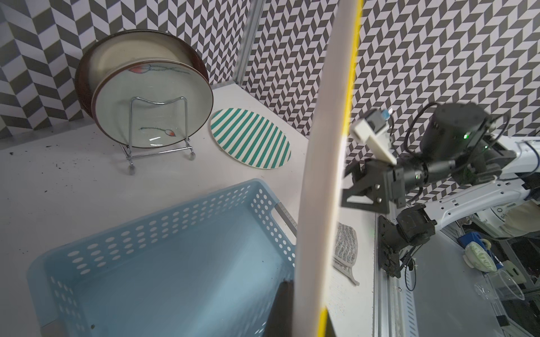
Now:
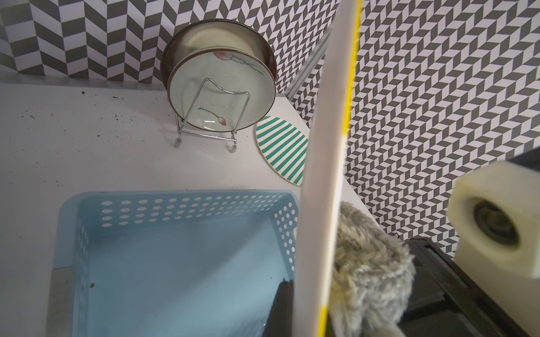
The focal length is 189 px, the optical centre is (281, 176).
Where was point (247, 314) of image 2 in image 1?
[245, 298]
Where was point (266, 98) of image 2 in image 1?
[204, 96]
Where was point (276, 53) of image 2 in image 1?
[206, 40]
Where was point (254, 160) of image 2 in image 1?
[217, 159]
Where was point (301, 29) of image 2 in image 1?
[225, 8]
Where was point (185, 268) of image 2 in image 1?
[176, 280]
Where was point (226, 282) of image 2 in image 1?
[219, 278]
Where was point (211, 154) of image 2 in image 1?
[171, 168]
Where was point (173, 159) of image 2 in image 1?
[134, 187]
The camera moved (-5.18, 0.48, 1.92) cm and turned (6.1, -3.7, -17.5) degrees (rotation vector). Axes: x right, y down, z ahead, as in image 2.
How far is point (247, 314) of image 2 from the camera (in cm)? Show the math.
Same point in image 1: (245, 298)
Lens distortion: small, but non-square pixels can throw off triangulation
Depth ≈ 29.9 cm
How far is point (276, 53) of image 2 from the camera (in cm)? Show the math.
Same point in image 1: (206, 40)
Lens distortion: small, but non-square pixels can throw off triangulation
Depth ≈ 58.0 cm
